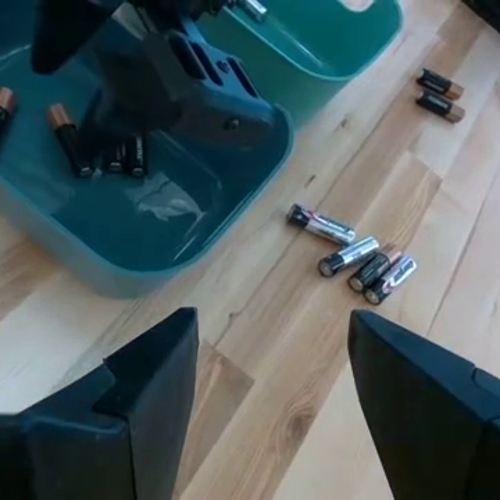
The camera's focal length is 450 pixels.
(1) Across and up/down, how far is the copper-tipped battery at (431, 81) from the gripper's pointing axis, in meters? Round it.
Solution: 0.18 m right; 0.07 m up
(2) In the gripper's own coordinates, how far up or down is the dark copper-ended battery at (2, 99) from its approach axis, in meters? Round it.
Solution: 0.05 m up
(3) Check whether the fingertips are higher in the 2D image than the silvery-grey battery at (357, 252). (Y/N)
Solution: N
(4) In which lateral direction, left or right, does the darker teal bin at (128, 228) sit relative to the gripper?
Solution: left
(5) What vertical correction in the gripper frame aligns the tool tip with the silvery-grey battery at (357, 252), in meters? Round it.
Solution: 0.05 m down
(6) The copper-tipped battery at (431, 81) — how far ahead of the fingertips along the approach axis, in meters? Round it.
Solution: 0.38 m
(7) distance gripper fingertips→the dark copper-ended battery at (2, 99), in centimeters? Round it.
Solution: 25 cm
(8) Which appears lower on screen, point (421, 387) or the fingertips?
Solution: point (421, 387)
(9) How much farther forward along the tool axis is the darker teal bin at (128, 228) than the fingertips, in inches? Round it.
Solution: 7 in
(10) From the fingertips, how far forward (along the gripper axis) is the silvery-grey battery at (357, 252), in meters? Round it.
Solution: 0.20 m
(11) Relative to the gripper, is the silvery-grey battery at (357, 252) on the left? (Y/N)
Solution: N
